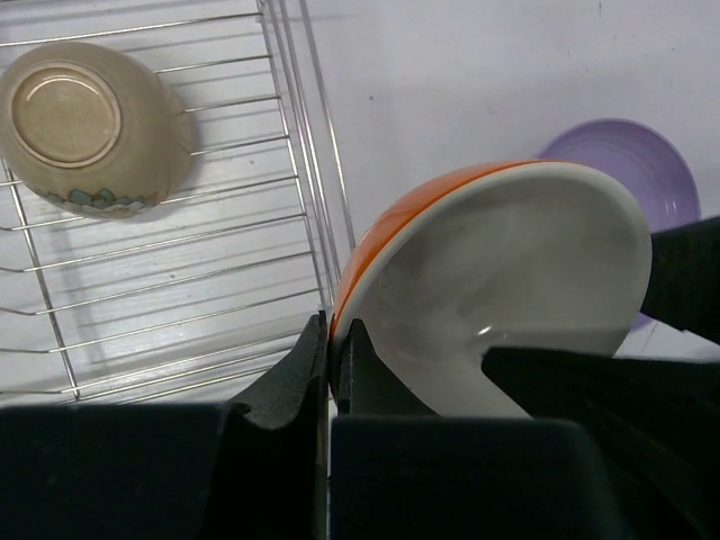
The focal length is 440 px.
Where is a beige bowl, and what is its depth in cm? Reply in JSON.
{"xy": [96, 135], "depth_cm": 24.9}
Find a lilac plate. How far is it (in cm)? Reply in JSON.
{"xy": [623, 149], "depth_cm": 41.0}
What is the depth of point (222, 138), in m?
0.347
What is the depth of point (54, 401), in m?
0.344
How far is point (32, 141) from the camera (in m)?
0.243
